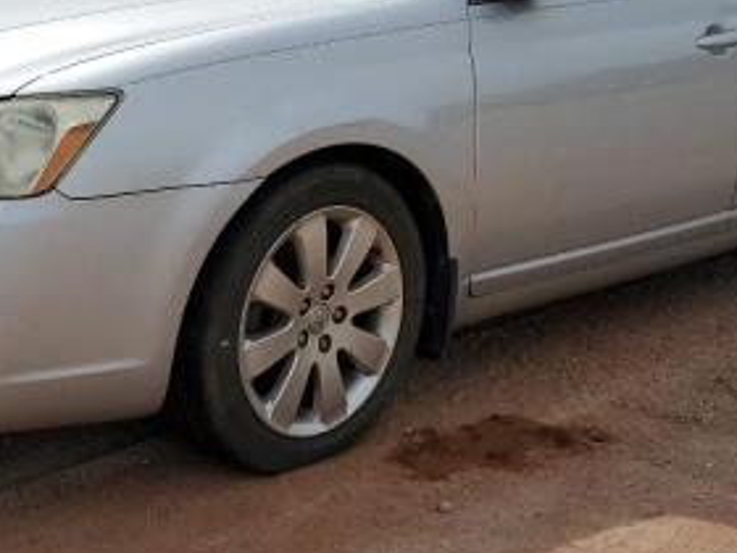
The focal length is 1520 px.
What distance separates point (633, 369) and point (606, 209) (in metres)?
0.56

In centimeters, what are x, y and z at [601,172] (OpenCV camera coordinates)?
(65, -29, 430)

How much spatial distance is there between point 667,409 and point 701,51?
1093 mm

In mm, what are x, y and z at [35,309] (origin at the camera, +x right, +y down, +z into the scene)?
(-682, 68, 3091)

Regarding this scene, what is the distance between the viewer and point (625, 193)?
4.42 meters

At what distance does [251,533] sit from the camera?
132 inches

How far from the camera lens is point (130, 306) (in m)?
3.21

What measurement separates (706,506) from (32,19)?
1.96 meters

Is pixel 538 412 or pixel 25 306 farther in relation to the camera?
pixel 538 412

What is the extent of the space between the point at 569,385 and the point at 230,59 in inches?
64.3

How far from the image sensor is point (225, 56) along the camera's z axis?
3.36 m

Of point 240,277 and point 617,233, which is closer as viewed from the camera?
point 240,277

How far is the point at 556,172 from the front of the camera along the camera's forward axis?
4.14 meters

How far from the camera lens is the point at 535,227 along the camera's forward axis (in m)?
4.15

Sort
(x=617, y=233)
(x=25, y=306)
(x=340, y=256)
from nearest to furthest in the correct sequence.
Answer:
(x=25, y=306) → (x=340, y=256) → (x=617, y=233)

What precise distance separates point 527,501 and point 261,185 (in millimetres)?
992

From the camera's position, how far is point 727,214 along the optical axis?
16.3ft

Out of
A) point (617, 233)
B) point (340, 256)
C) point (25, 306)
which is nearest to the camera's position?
point (25, 306)

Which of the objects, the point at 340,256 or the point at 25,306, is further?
the point at 340,256

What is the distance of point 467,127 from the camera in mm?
3854

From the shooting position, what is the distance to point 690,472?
155 inches

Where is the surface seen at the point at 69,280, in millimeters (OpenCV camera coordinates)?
(-616, 8, 3115)

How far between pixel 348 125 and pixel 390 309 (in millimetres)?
522
